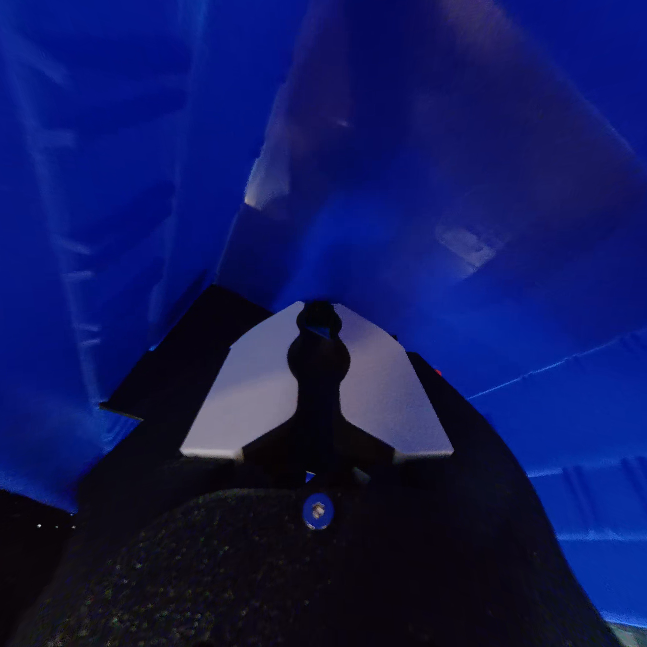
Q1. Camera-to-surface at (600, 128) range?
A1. 7.9 cm

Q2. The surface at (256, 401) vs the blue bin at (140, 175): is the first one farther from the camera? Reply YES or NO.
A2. YES

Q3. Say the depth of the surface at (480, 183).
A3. 9.4 cm

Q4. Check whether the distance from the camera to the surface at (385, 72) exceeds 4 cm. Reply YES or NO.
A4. YES

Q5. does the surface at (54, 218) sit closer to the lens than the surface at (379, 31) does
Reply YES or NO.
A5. YES

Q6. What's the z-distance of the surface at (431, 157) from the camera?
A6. 9.0 cm

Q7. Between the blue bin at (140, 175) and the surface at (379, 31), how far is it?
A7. 7.3 cm

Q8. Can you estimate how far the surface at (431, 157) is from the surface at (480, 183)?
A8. 2.0 cm

